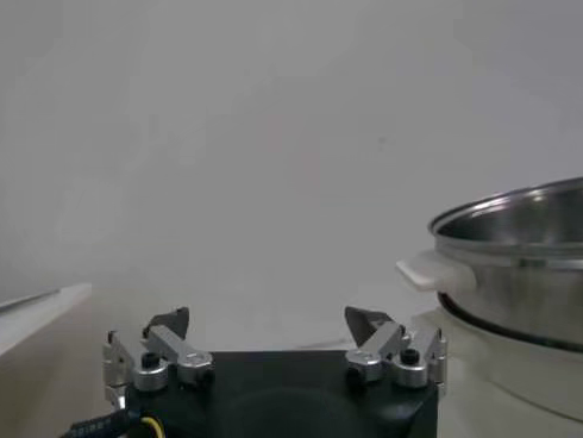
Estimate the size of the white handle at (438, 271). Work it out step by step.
True size: about 6.0 cm
Edge pixels: (400, 271), (472, 271)
Size in pixels = 472 - 400 = 72 px
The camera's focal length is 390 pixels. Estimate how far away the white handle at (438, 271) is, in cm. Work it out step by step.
Depth = focal length * true size / size in pixels = 390 * 6.0 / 72 = 32.5 cm
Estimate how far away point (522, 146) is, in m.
0.60
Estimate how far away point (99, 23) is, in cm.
65.6
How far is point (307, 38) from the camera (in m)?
0.62
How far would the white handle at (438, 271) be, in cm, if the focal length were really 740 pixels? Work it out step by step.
Depth = focal length * true size / size in pixels = 740 * 6.0 / 72 = 61.7 cm
